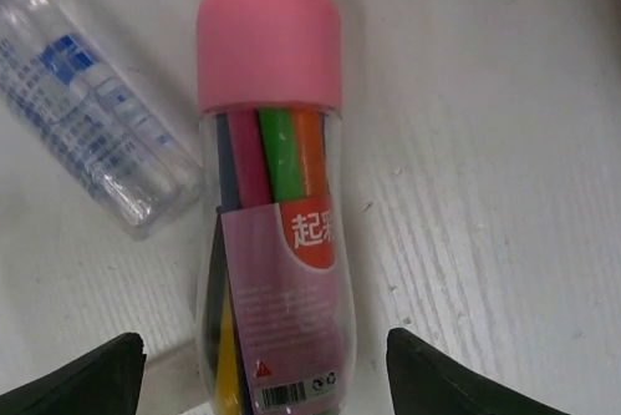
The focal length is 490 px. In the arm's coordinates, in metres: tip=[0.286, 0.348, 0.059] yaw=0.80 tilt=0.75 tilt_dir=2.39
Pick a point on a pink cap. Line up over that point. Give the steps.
Pink cap: at (269, 56)
Where the gripper would land: (263, 341)
Error right in the image ~ 0.004 m
Error up in the image ~ 0.078 m
Image right, in the arm's axes = (cos(yaw), sin(yaw)) = (cos(0.80), sin(0.80)) = (0.697, 0.717)
Image up, in the arm's axes = (-sin(yaw), cos(yaw)) = (-0.717, 0.697)
Move = error right * image right + error up * image up = 0.004 * (0.697, 0.717) + 0.078 * (-0.717, 0.697) = (-0.053, 0.057) m
New position = tip + move = (0.286, 0.348) + (-0.053, 0.057) = (0.233, 0.405) m
Length of the move = sqrt((-0.053)**2 + 0.057**2) = 0.078 m
Lined up before the move (within 0.02 m)? 0.078 >= 0.02, so no
